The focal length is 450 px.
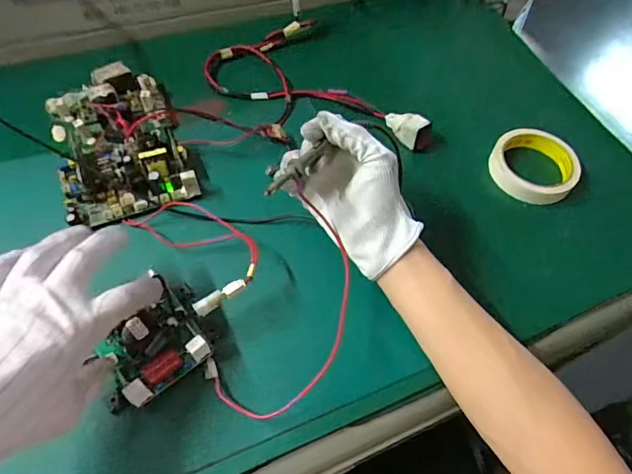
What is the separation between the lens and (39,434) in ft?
0.875

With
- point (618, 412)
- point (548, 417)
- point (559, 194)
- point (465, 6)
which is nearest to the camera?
point (548, 417)

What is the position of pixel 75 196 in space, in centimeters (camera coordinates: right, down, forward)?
(-23.3, -3.9, 45.4)

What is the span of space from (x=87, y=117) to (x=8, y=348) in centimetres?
32.6

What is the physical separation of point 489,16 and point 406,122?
30.3 cm

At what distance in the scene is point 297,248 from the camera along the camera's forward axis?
0.434m

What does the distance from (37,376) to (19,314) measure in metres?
0.038

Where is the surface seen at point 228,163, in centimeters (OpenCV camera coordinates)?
(-9.5, -8.1, 50.3)

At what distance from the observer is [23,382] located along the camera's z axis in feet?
0.863

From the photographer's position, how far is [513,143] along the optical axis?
528 millimetres

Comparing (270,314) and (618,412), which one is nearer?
(270,314)

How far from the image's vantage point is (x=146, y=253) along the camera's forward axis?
41.9 cm

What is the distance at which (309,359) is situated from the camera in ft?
1.252

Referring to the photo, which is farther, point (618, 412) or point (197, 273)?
point (618, 412)

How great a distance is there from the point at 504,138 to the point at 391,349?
28.7cm

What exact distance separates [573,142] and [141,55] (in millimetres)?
592

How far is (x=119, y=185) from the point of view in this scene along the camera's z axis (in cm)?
45.7

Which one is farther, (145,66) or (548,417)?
(145,66)

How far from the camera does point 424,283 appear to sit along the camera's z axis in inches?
14.20

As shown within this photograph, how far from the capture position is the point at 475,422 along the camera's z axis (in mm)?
351

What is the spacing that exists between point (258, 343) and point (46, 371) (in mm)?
162

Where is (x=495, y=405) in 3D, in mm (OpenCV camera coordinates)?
(136, 127, 336)

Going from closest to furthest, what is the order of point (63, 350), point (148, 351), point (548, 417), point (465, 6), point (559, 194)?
point (63, 350)
point (548, 417)
point (148, 351)
point (559, 194)
point (465, 6)
